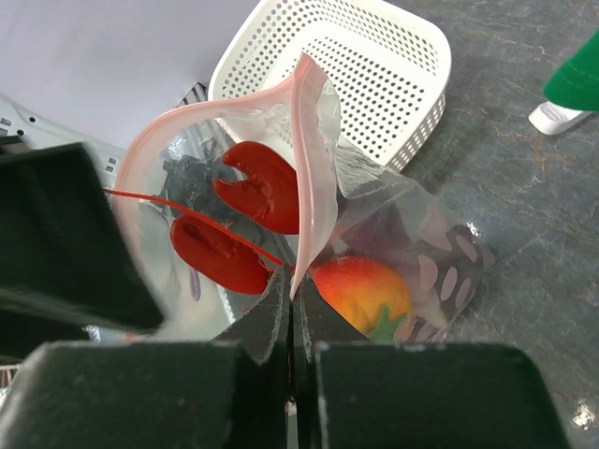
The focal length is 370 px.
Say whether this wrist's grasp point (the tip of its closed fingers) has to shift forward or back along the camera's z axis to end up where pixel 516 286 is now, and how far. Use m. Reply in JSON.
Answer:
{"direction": "forward", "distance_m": 0.208}

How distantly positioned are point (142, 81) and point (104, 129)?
135 millimetres

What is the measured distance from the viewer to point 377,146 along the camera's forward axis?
1.556ft

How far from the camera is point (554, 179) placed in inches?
14.13

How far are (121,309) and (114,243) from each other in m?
0.027

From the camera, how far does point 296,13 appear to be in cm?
56.5

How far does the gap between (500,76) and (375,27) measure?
164 millimetres

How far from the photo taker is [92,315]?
0.439 ft

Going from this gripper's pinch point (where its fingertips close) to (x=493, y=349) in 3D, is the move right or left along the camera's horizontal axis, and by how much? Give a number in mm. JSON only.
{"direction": "right", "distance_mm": 20}

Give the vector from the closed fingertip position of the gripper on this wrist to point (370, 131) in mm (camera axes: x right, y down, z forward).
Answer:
(98, -146, 337)

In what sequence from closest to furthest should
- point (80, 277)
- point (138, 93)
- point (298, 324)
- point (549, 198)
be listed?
point (298, 324)
point (80, 277)
point (549, 198)
point (138, 93)

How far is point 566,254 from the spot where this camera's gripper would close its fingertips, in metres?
0.318

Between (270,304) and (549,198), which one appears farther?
(549,198)

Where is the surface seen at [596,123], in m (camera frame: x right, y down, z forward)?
(0.288, -0.098, 0.349)

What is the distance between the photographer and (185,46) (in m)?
0.687

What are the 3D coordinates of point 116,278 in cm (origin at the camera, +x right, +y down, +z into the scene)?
(-7.3, 2.1, 14.6)

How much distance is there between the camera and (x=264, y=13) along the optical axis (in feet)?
1.818

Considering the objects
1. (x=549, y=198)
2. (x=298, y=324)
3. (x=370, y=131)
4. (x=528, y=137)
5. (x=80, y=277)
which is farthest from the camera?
(x=370, y=131)

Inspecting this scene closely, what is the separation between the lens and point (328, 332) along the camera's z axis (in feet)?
0.273

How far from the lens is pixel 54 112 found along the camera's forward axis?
0.680 metres

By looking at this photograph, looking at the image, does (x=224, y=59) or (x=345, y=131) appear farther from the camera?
(x=224, y=59)

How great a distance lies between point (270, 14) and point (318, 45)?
87mm

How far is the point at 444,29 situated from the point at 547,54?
13.1cm

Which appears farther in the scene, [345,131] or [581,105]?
[345,131]

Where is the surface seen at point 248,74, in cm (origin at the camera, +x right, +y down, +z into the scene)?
(-8.1, -24.7, 59.5)

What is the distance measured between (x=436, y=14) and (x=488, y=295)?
0.363 metres

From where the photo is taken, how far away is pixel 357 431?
2.9 centimetres
